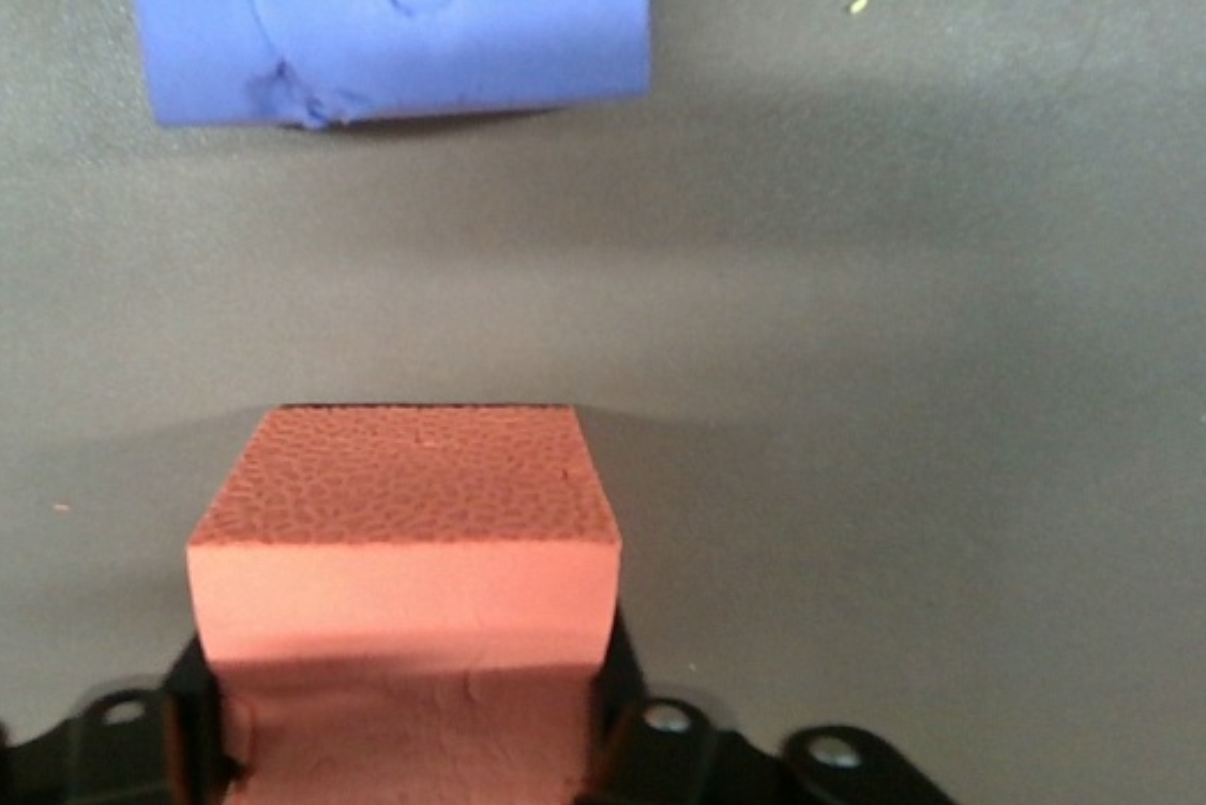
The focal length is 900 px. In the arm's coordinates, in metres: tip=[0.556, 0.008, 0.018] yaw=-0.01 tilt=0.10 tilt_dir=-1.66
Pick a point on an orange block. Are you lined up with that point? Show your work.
Orange block: at (404, 635)
Going straight down, the gripper lands at: (419, 668)
Error right in the image ≈ 0.001 m
Error up in the image ≈ 0.029 m
Image right, in the arm's axes = (cos(yaw), sin(yaw)) = (cos(-0.01), sin(-0.01)) = (1.000, -0.010)
Image up, in the arm's axes = (-sin(yaw), cos(yaw)) = (0.010, 1.000)
Move = error right × image right + error up × image up = 0.001 × (1.000, -0.010) + 0.029 × (0.010, 1.000) = (0.001, 0.029) m
Goal = tip + move = (0.556, 0.008) + (0.001, 0.029) = (0.557, 0.037) m
Length of the move = √(0.001² + 0.029²) = 0.029 m
Lined up (within 0.02 m)? 0.029 ≥ 0.02, so no
